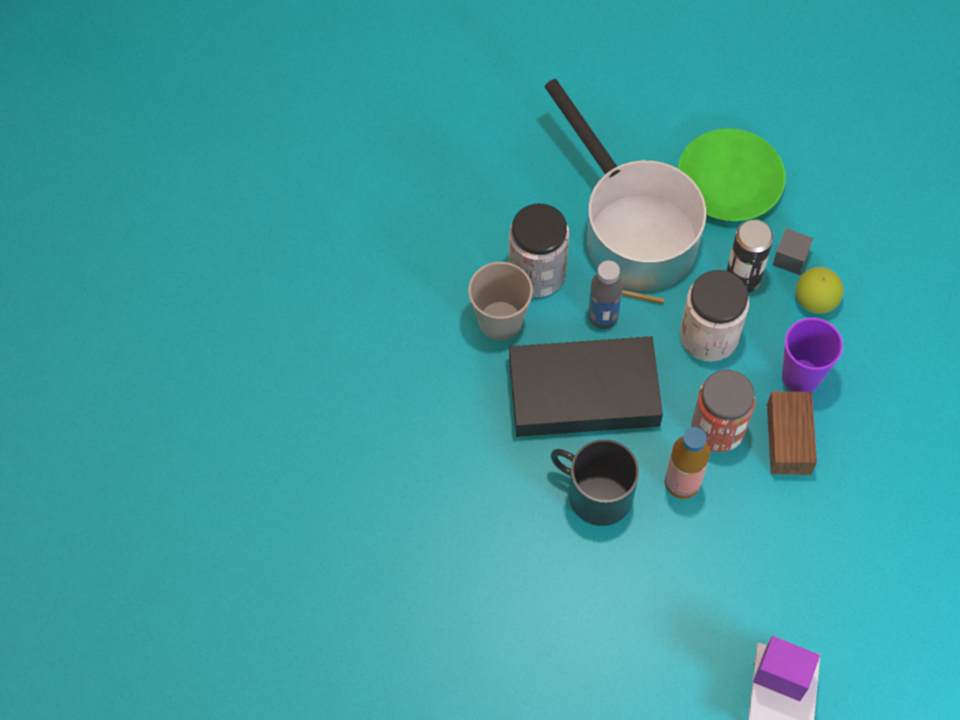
Q: Say the depth of the block at <791, 433>. Roughly is fine. Don't use digits.
A: Two hundred thirty-five centimetres.
Q: Range to the spot at <863, 557>? Roughly is fine. Don't use digits.
A: Two hundred thirty-two centimetres.
Q: I want to know how far the bottle at <687, 464> is from the camera. Roughly is fine. Don't use digits.
A: Two hundred twenty-six centimetres.
